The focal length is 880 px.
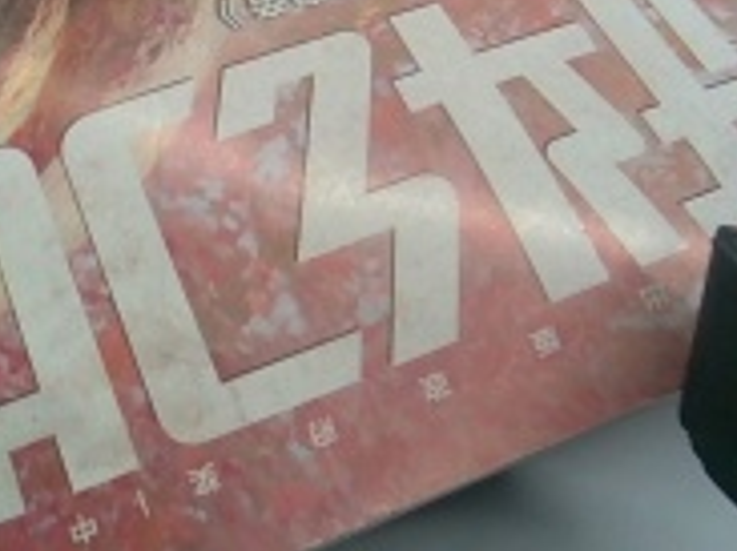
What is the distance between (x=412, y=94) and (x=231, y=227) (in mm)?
26

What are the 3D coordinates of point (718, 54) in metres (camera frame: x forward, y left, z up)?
(0.111, -0.040, 0.026)

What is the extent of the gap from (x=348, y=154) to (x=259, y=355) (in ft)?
0.081

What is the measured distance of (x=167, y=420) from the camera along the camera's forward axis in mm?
84

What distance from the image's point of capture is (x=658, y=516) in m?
0.128

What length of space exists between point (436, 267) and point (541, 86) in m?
0.026

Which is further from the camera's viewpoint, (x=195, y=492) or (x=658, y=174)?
(x=658, y=174)

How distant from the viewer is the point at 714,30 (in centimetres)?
11.2

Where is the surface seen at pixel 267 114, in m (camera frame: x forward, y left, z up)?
(0.097, 0.011, 0.018)

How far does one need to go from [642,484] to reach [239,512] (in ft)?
0.216

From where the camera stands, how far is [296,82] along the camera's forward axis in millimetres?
99

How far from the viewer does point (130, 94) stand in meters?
0.095

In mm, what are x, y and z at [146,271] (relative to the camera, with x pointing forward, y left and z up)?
(89, 23, 0)

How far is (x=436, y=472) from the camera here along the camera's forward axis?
0.088 metres

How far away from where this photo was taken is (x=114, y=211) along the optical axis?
9.0 cm

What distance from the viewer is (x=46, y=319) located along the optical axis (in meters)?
0.085

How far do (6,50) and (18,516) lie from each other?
2.04 inches

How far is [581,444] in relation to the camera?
0.423 feet
